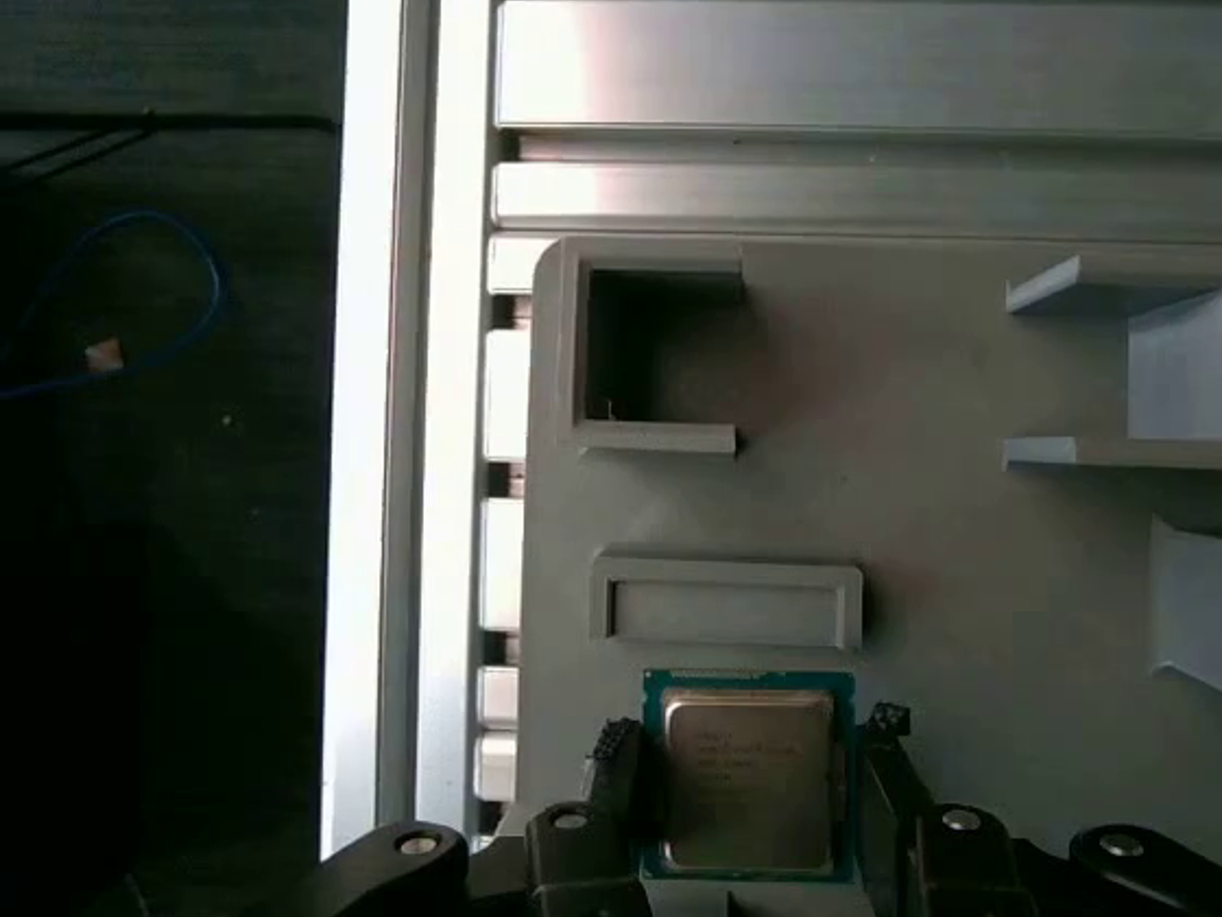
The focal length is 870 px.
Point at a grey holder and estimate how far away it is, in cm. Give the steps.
Position in the image: (1190, 315)
Edges: (1130, 465), (1133, 255)
Size in the image = √((1133 - 1130)² + (465 - 255)²) = 210 px
Physical size ≈ 3.8 cm
Distance from the camera = focal length · physical size / size in the image = 870 · 3.8 / 210 = 15.7 cm
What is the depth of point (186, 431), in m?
1.088
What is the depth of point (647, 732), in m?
0.153
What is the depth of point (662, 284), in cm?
17.6
